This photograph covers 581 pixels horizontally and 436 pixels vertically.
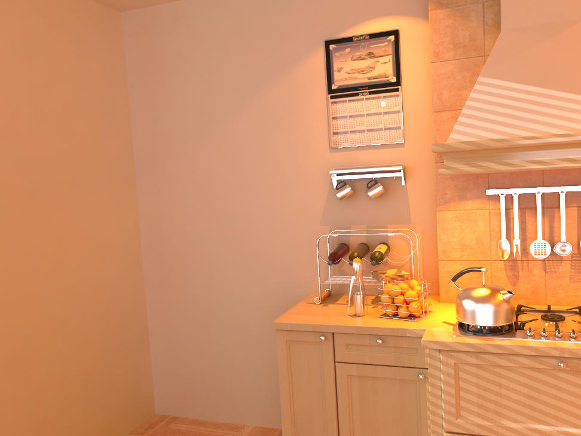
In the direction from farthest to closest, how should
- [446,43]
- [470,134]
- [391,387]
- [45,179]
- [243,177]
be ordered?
[243,177] > [45,179] > [446,43] > [391,387] > [470,134]

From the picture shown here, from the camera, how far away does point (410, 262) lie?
2935 mm

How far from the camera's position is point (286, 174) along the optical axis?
3.15 meters

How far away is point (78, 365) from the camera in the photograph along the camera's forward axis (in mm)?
3008

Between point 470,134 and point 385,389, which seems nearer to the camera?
point 470,134

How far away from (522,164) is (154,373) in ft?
8.96

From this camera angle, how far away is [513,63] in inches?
87.2

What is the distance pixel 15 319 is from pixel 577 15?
9.54ft

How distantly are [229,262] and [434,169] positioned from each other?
140 centimetres

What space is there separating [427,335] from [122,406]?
210cm

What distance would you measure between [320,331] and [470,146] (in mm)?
1077

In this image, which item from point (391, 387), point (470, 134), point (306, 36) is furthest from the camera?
point (306, 36)

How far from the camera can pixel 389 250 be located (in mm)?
2924

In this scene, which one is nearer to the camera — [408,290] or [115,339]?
[408,290]

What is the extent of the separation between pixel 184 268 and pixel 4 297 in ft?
3.72

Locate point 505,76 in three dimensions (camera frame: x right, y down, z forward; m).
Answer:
(0.90, -0.59, 2.21)

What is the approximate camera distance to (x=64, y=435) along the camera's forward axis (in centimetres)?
290

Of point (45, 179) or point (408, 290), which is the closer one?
point (408, 290)

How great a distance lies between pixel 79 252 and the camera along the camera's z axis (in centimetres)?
304

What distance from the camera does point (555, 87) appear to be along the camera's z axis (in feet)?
6.93

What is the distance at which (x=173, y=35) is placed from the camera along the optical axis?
3.32 meters

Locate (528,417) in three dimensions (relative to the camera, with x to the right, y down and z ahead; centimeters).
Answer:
(94, 79, 209)

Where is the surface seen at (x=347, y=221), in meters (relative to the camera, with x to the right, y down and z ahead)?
(0.33, 0.02, 3.04)
